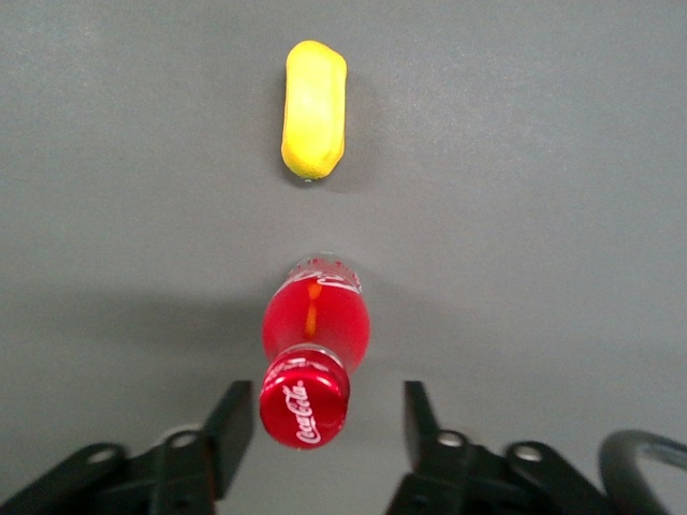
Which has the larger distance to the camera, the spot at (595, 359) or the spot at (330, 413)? The spot at (595, 359)
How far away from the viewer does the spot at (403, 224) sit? 298 mm
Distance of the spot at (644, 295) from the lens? 314 mm
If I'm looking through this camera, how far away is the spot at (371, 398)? 315 mm
